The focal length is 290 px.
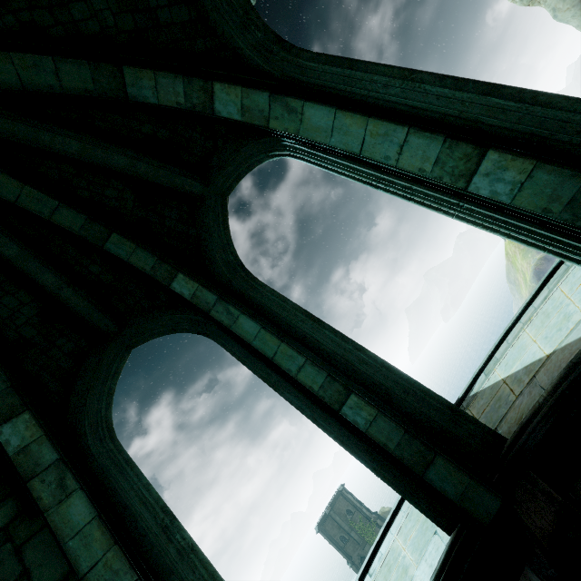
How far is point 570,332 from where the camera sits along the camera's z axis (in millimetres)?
3850

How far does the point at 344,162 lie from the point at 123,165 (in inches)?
149

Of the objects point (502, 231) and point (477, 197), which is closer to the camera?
point (477, 197)

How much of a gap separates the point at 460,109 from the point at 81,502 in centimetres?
629

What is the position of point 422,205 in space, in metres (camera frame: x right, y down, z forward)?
(1.69, -1.09, 3.72)

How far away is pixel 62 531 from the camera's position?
3479mm

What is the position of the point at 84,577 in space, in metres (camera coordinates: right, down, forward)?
(-2.29, 3.20, 3.24)

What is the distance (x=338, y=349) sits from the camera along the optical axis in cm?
446

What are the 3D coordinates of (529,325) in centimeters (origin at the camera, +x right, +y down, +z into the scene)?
(455, 66, 552)

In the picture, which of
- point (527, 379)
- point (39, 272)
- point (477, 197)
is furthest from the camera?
point (39, 272)

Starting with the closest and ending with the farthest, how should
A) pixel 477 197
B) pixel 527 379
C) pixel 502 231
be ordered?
pixel 477 197, pixel 502 231, pixel 527 379

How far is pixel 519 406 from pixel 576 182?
9.92 ft

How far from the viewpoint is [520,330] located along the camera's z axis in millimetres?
5840

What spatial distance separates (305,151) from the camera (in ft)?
14.3

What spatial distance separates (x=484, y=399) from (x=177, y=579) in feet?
18.3

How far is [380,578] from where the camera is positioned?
5102mm

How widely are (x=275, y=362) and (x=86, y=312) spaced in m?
3.64

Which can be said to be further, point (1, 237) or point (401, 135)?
point (1, 237)

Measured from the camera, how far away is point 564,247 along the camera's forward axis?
3.01 meters

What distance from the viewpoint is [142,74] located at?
13.3 feet

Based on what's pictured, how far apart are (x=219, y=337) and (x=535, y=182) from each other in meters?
4.74

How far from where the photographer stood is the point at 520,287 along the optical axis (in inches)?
2334

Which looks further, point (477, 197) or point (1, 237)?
point (1, 237)
